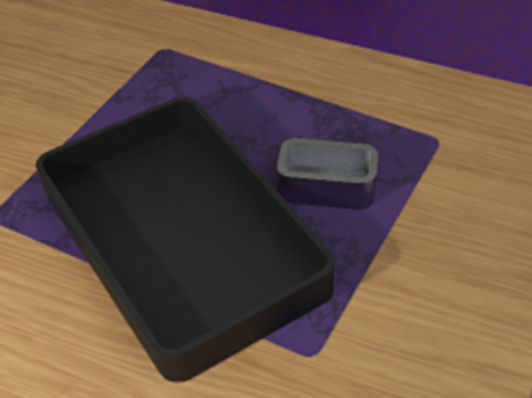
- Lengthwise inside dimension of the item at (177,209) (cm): 26 centimetres
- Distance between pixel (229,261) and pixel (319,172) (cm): 14 centimetres
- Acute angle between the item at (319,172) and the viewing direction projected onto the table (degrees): 77°
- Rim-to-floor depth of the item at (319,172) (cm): 3 centimetres
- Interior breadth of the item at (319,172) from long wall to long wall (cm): 4 centimetres
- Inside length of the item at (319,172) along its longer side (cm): 8 centimetres
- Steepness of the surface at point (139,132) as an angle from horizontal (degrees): 90°
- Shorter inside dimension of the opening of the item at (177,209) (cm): 16 centimetres
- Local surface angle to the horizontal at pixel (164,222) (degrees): 0°
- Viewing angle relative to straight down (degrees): 43°
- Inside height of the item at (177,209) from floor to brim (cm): 4 centimetres
